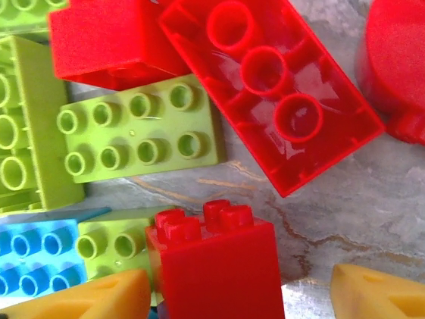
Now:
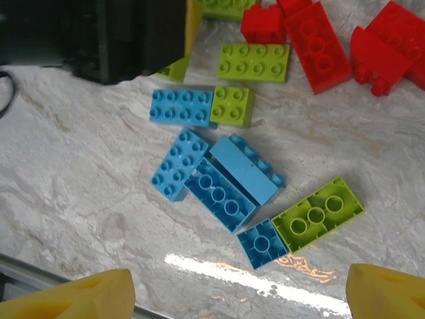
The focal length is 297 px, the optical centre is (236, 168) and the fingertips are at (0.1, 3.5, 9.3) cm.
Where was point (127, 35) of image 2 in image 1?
out of view
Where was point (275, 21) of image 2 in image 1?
[135, 30]
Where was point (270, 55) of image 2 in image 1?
[166, 112]
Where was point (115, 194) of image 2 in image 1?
out of view
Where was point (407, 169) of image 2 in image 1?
out of view
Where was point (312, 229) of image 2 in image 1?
out of view
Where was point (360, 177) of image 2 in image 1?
out of view
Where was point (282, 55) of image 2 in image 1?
[193, 106]
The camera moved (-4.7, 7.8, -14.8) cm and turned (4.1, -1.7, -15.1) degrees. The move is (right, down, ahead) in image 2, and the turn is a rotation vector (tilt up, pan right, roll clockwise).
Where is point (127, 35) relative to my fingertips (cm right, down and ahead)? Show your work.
Match in image 1: out of view, so can't triangulate
Depth by eye ≈ 15.4 cm
Right of the camera = (x - centre x) · depth / focal length = (127 - 236) · 15.4 / 297 = -5.7 cm
Down from the camera = (y - centre y) · depth / focal length = (35 - 168) · 15.4 / 297 = -6.9 cm
From the fingertips = (right, down, depth) - fingertips = (-5.7, -6.9, 15.4) - (0.1, 3.5, 9.3) = (-5.8, -10.4, 6.1) cm
Between the fingers? no
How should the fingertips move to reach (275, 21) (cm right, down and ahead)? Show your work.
Match in image 1: (135, 30)
Lens distortion: small
Without the rotation = (135, 30) rotated by (-4.1, 1.7, 15.1) degrees = (183, 36)
Shift in x = 183 - 275 = -92 px
Pixels from centre = 183 - 236 = -53 px
Depth = (focal length · move right - pixels from centre · move ahead) / shift = (297 · (-4.7) - (-53) · (-14.8)) / (-92) = (-1395.9 - 784.4) / (-92) = -2180.3 / (-92) = 23.7 cm
Right of the camera = (x - centre x) · depth / focal length = (275 - 236) · 23.7 / 297 = 3.1 cm
Down from the camera = (y - centre y) · depth / focal length = (21 - 168) · 23.7 / 297 = -11.7 cm
From the fingertips = (right, down, depth) - fingertips = (3.1, -11.7, 23.7) - (0.1, 3.5, 9.3) = (3.0, -15.2, 14.4) cm
Between the fingers? no
